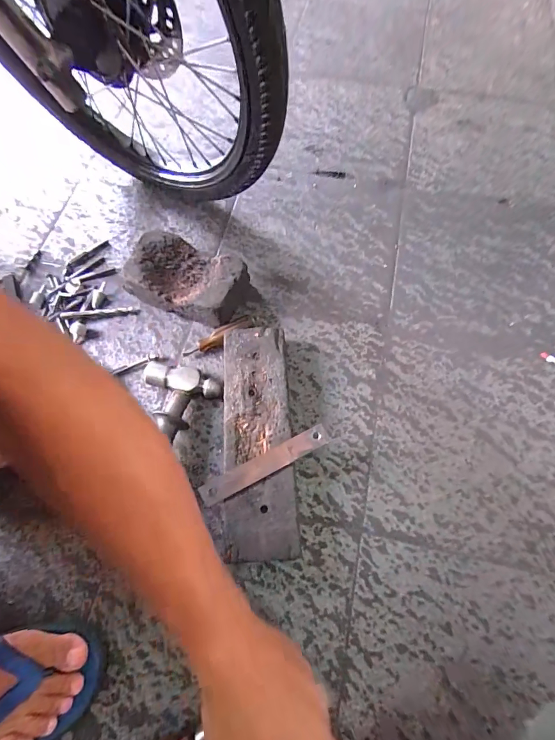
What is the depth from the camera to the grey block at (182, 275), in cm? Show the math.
Edges: (128, 256), (228, 292)
True span parallel to the image plane ≈ 16.8 cm
Span in pixels = √((228 - 128)² + (292 - 256)²) = 106 px
Focal length ≈ 370 px
Depth = focal length × true span / span in pixels = 370 × 16.8 / 106 = 58.6 cm
